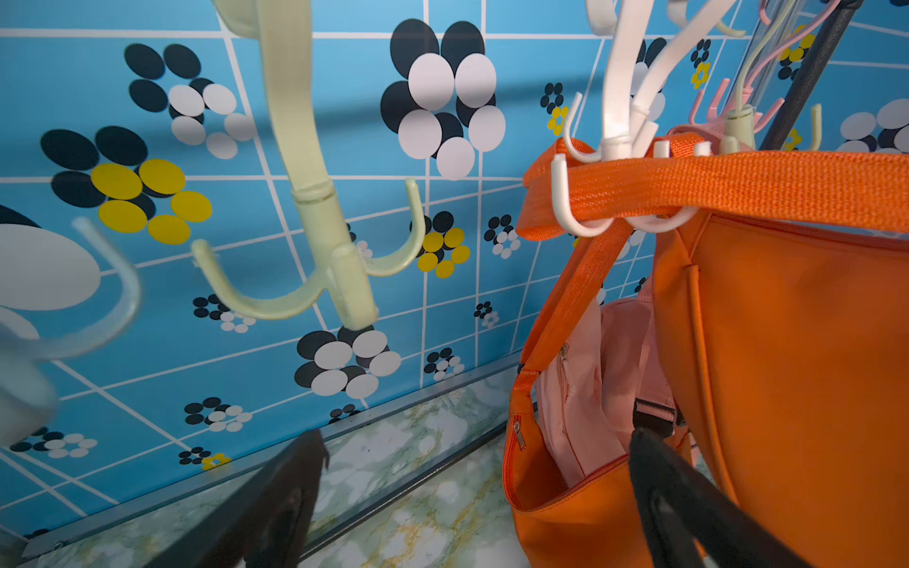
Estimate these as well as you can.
**Which side should I shove the cream plastic hook at pixel (276,22) from, left or right, so it slides out of the frame across the more distant side edge?**
Left.

**If this shot were printed on clear film and looked at from the back, would the cream plastic hook at pixel (276,22) appear on the left or right of the orange webbing at pixel (831,188)?**
Right.

**If the gripper ignored the item closer to the image's bottom edge, which of the orange webbing at pixel (831,188) or the cream plastic hook at pixel (276,22) would it pick?**
The cream plastic hook.

